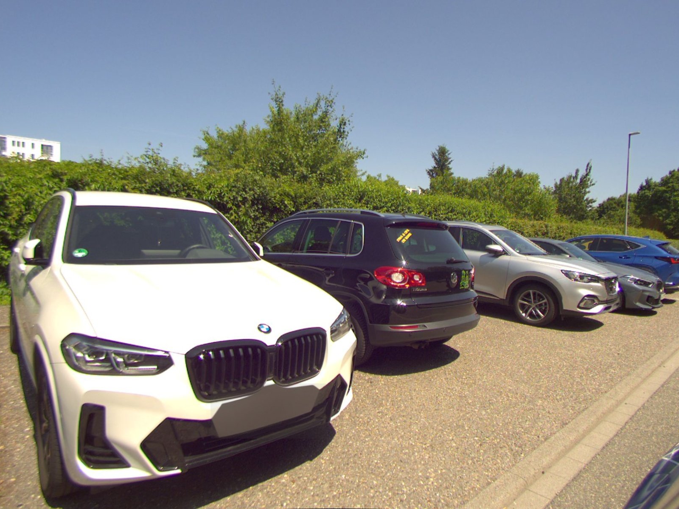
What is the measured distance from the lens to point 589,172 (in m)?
30.4

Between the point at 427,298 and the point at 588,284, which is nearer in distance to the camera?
the point at 427,298

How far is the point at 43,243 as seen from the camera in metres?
2.92

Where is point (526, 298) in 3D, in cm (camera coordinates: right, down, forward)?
(329, 75, 743)

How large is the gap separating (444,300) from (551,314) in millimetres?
3513

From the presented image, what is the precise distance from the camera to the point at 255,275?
3.02 m

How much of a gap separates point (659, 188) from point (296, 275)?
90991 millimetres

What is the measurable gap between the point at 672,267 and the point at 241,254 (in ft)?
37.4

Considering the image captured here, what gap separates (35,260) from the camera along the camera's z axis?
2896 mm

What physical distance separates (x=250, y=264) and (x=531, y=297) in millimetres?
5467

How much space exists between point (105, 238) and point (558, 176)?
33.9 m

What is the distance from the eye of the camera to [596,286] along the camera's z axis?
6.66m

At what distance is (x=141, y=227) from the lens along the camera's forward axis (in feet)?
16.6

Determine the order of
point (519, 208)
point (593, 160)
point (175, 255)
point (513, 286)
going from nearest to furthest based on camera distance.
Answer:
point (175, 255) → point (513, 286) → point (519, 208) → point (593, 160)

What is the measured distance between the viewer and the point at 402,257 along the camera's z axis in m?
4.24

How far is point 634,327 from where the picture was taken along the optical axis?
7.19m

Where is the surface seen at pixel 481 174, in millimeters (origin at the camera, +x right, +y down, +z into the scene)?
(7473, -4034, 22125)

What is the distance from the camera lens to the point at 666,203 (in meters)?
73.4

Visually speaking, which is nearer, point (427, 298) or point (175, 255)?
point (175, 255)

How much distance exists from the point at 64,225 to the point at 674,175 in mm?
92528

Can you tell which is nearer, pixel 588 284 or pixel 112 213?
pixel 112 213

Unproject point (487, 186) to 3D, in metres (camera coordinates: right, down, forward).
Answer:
(7.50, -3.30, 21.32)

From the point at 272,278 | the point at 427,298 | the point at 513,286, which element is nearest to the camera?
the point at 272,278
